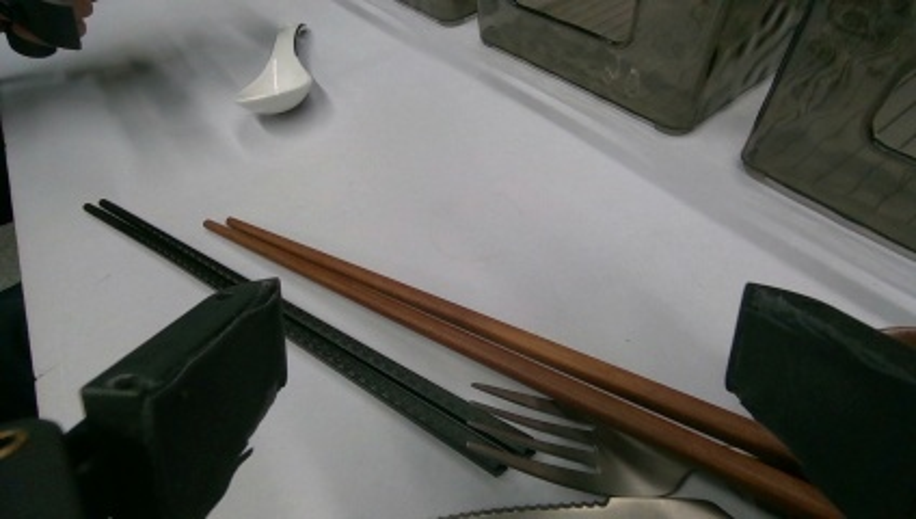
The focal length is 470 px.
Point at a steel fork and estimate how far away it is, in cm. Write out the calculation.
Location: (627, 470)
Opposite edges: (559, 483), (585, 419)
Apparent size = √((585 - 559)² + (483 - 419)²) = 69 px
Actual size ≈ 2.0 cm
Depth = focal length × actual size / apparent size = 470 × 2.0 / 69 = 13.6 cm
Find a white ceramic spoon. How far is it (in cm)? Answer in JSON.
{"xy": [277, 89], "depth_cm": 26.9}
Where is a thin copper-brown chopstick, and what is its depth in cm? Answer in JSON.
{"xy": [774, 485], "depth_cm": 11.0}
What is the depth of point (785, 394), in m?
0.075
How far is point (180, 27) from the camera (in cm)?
37.6
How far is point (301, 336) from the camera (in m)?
0.166
